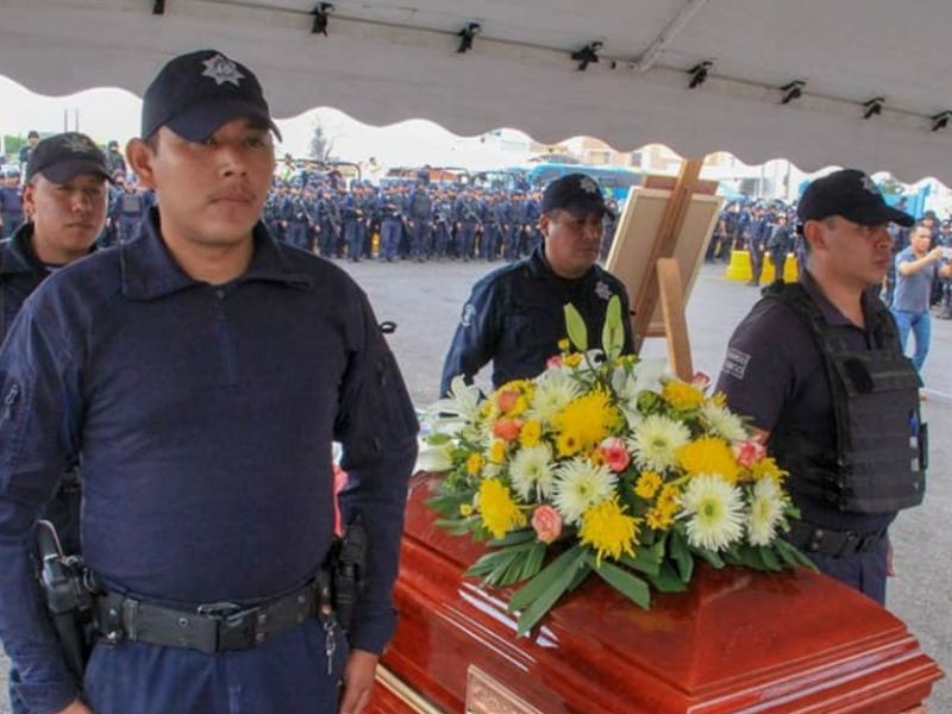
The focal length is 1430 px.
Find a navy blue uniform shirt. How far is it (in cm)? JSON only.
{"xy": [794, 386], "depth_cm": 284.7}
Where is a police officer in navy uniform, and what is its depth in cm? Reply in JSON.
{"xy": [835, 383], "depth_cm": 282.6}
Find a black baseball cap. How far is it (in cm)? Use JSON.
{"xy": [202, 96], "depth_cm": 217.4}
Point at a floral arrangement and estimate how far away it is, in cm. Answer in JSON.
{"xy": [602, 476], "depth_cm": 233.3}
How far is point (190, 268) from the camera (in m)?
2.23
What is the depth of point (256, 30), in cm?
316.9
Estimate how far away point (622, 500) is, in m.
2.35
